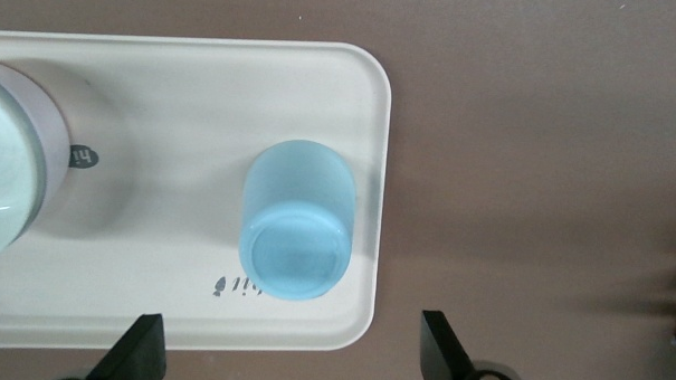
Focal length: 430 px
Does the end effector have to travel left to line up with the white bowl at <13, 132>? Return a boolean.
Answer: True
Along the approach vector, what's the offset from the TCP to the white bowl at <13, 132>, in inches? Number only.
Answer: 2
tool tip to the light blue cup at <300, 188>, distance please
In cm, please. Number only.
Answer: 8
